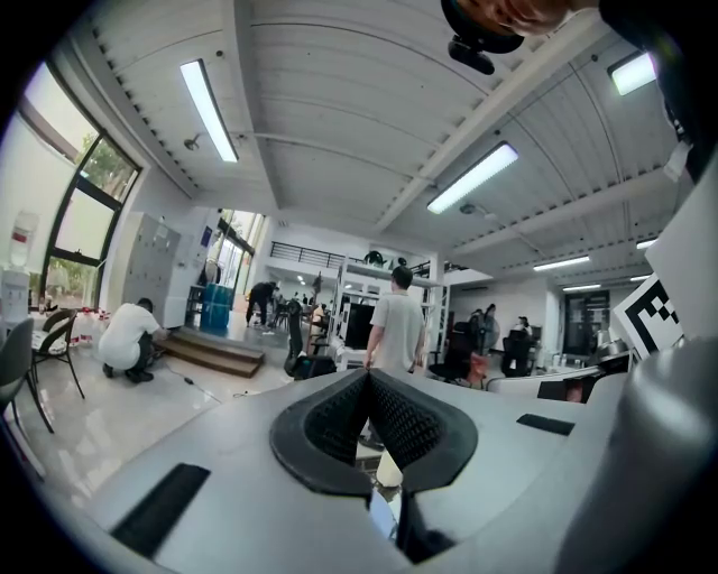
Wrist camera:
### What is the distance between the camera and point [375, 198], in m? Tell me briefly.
Point [375, 198] is at a depth of 2.431 m.

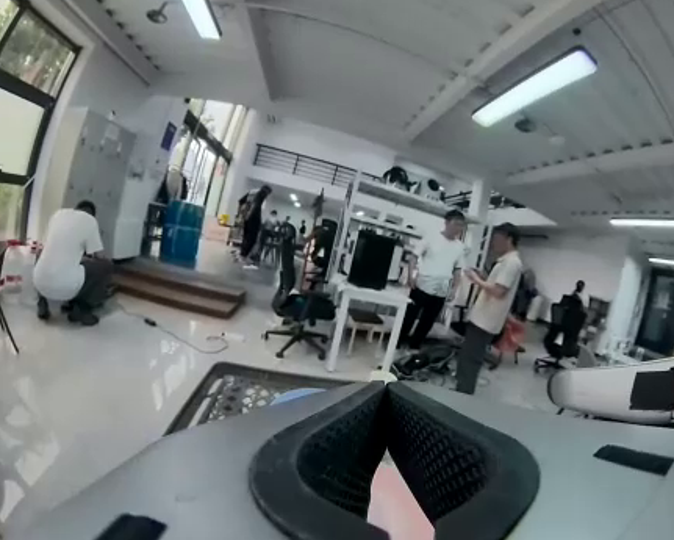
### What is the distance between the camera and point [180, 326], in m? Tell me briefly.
Point [180, 326] is at a depth of 2.075 m.

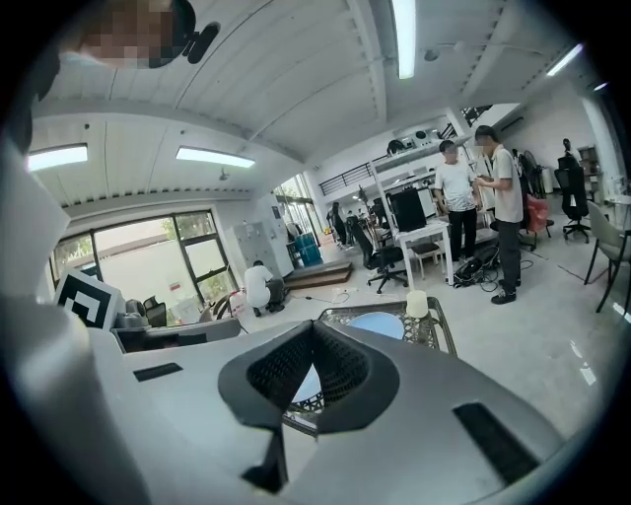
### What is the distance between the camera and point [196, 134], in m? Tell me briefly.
Point [196, 134] is at a depth of 1.294 m.

